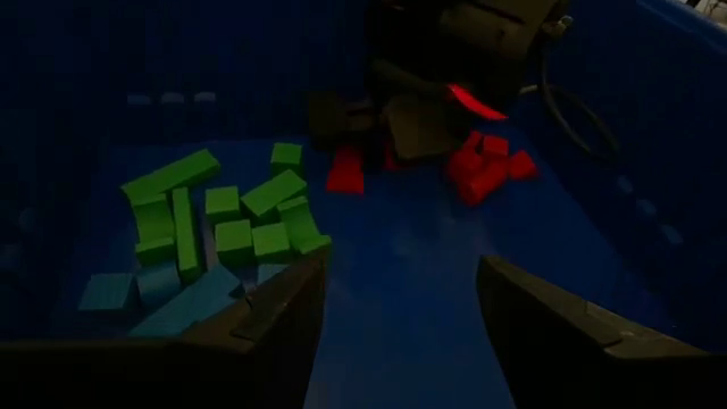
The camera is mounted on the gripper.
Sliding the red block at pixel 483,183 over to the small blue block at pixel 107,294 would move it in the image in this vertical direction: down.
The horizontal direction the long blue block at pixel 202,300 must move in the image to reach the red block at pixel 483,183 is right.
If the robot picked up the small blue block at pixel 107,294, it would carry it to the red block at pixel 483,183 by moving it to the right in the frame.
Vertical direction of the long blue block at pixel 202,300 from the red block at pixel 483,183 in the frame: down
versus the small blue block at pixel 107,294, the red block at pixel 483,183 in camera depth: farther
